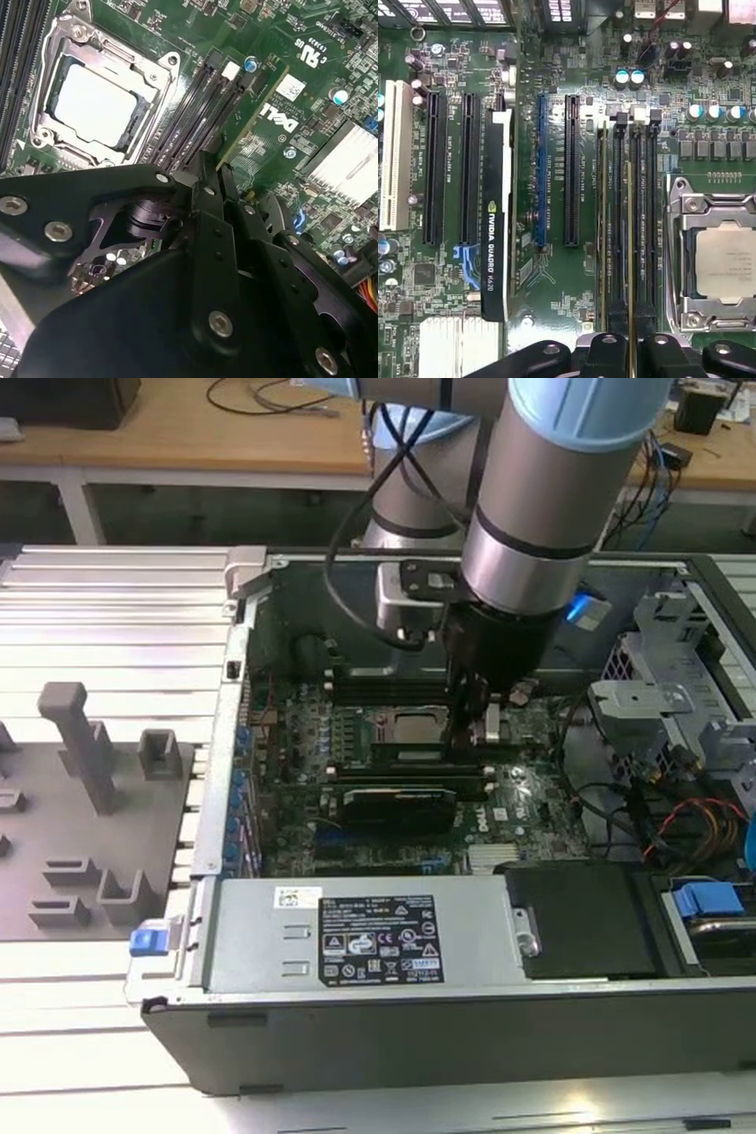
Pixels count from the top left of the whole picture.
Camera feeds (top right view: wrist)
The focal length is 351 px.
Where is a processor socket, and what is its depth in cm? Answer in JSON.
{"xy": [728, 266], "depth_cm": 20.9}
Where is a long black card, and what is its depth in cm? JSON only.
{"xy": [499, 213], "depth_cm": 14.3}
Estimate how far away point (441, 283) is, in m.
0.21
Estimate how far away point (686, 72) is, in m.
0.22
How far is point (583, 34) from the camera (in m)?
0.22
